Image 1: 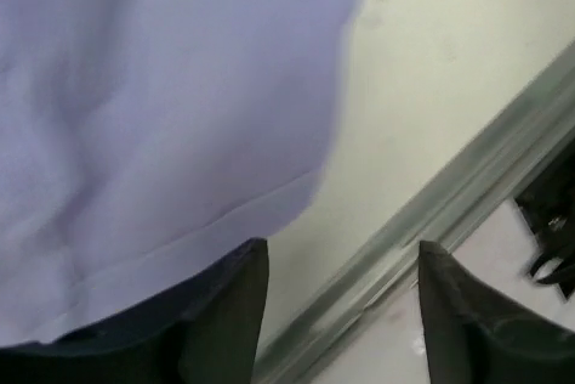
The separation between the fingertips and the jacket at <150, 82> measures 13 centimetres.
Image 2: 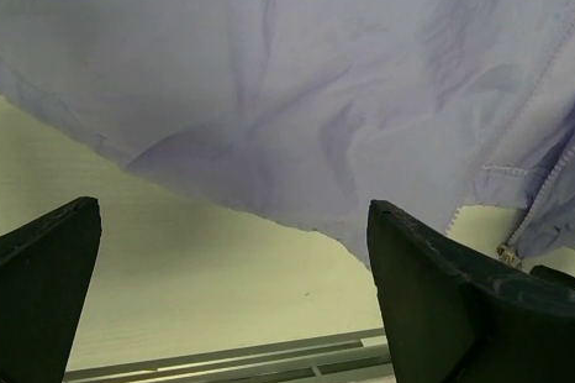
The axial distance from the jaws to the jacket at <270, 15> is 9 centimetres.
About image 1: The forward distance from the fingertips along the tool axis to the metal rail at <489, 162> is 14 centimetres.
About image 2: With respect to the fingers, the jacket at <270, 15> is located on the right.
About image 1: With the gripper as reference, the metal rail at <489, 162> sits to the right.
